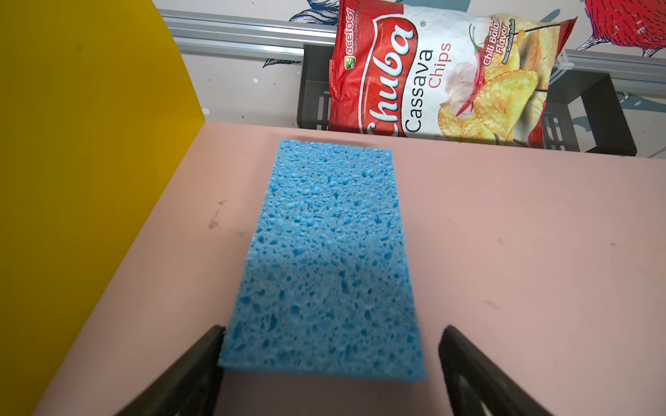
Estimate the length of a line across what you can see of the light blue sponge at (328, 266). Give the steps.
Real size ~ 11.8 cm
Opposite edges: (321, 375), (337, 145)
Size in pixels = sqrt((337 - 321)**2 + (375 - 145)**2) = 231 px
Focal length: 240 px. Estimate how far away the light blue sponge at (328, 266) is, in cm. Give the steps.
Distance from the camera = focal length * real size / size in pixels = 240 * 11.8 / 231 = 12.3 cm
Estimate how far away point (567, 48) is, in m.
0.342
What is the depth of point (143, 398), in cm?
6.2
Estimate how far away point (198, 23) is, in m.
0.296
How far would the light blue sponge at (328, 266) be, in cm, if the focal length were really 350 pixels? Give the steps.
Distance from the camera = focal length * real size / size in pixels = 350 * 11.8 / 231 = 17.9 cm
